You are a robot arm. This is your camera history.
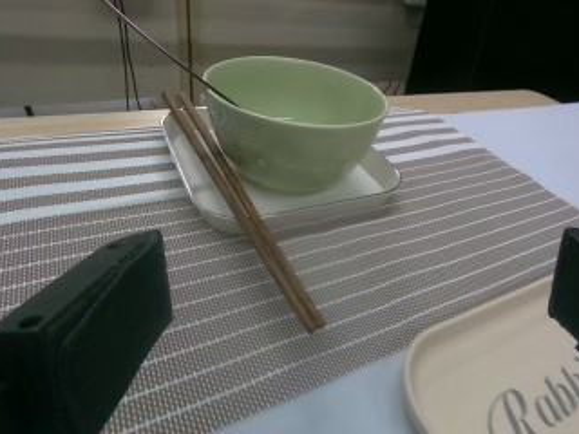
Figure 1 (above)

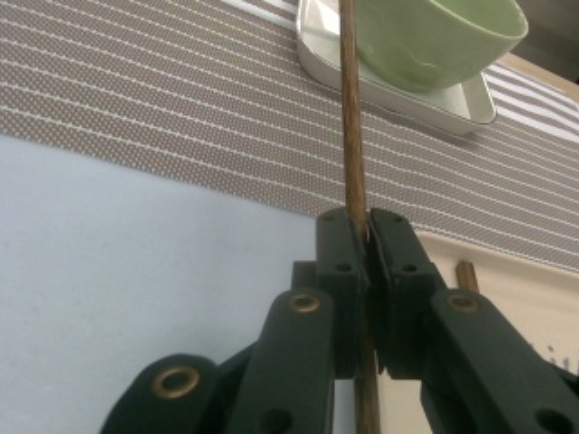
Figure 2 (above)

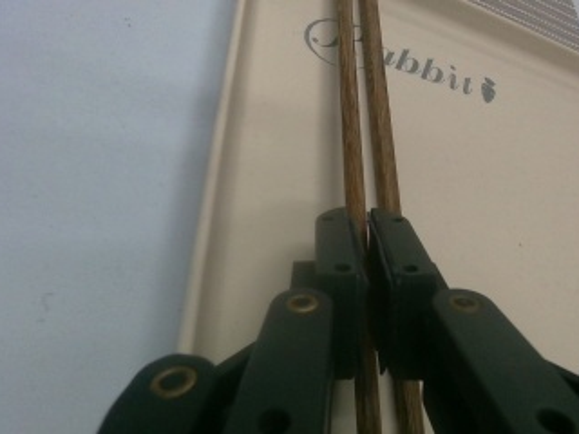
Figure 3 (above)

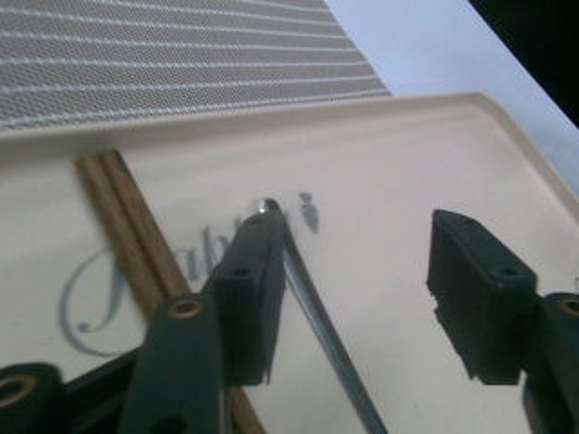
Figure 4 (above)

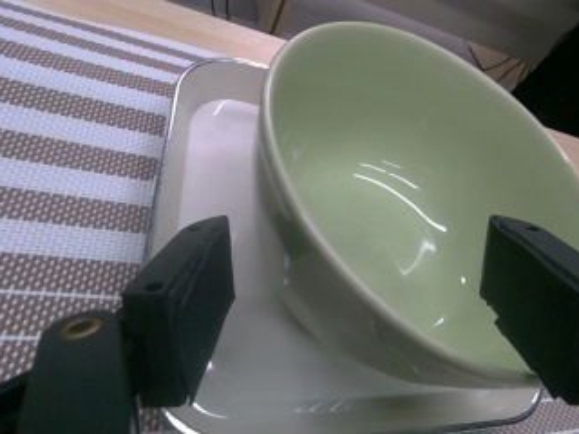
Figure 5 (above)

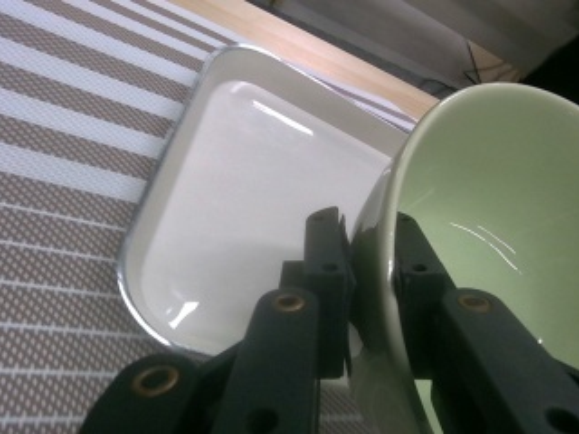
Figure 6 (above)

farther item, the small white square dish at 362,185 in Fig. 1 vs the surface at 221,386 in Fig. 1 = The small white square dish at 362,185 in Fig. 1.
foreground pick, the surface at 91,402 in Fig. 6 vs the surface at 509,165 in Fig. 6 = The surface at 91,402 in Fig. 6.
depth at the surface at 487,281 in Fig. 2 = 193 mm.
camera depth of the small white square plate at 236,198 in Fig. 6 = 182 mm.
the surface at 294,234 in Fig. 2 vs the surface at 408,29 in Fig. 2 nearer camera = The surface at 294,234 in Fig. 2.
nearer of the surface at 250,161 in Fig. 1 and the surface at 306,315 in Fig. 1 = The surface at 306,315 in Fig. 1.
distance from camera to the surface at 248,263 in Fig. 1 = 225 mm.
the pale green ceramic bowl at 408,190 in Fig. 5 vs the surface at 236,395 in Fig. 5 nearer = The surface at 236,395 in Fig. 5.
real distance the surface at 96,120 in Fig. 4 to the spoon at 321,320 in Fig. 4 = 110 mm.
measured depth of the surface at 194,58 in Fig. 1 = 1378 mm.
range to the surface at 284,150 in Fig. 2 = 202 mm.
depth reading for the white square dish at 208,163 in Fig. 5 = 161 mm.
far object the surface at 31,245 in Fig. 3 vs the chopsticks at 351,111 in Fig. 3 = The chopsticks at 351,111 in Fig. 3.
